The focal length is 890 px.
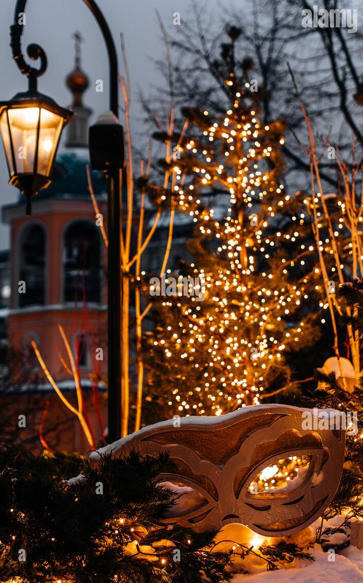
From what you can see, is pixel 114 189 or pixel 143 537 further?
pixel 114 189

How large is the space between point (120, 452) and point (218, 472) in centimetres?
54

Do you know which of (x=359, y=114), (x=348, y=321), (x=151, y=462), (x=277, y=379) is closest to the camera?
(x=151, y=462)

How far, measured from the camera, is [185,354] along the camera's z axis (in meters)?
8.42

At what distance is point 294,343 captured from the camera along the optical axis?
8317 mm

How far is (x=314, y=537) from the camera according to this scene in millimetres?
5211

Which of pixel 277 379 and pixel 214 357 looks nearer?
pixel 214 357

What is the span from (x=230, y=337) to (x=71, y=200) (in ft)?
98.9

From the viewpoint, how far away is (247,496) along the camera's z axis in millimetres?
4857

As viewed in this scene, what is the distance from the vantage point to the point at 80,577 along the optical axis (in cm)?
434

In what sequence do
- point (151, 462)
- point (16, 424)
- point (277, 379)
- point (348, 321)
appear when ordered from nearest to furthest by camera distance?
point (151, 462) → point (348, 321) → point (277, 379) → point (16, 424)

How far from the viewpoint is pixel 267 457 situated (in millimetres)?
4885

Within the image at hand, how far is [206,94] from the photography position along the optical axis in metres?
15.5

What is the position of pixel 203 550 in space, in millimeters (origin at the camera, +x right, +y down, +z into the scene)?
(118, 1366, 4690)

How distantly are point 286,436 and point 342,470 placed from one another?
1.16 feet

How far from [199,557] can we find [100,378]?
5.96 meters

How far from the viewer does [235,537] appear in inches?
196

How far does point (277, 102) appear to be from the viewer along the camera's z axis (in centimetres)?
1507

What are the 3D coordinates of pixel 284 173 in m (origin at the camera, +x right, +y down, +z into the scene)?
(1.36, -1.56, 11.84)

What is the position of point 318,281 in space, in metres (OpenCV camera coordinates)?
(1.28, -0.09, 8.35)

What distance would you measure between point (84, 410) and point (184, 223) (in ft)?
122

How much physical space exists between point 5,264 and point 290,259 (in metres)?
58.2

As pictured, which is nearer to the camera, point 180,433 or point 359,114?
point 180,433
